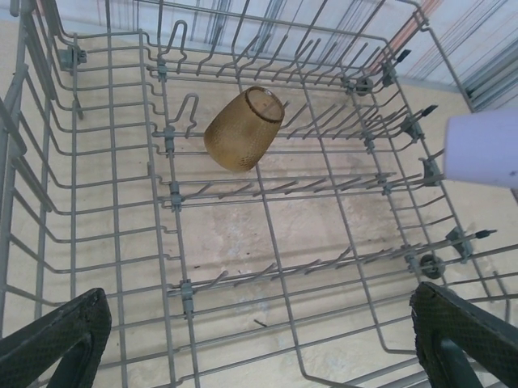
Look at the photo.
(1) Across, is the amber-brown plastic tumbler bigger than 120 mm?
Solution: no
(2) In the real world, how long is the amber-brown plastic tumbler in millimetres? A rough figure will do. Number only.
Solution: 98
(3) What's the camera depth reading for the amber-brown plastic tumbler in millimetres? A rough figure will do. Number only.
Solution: 332
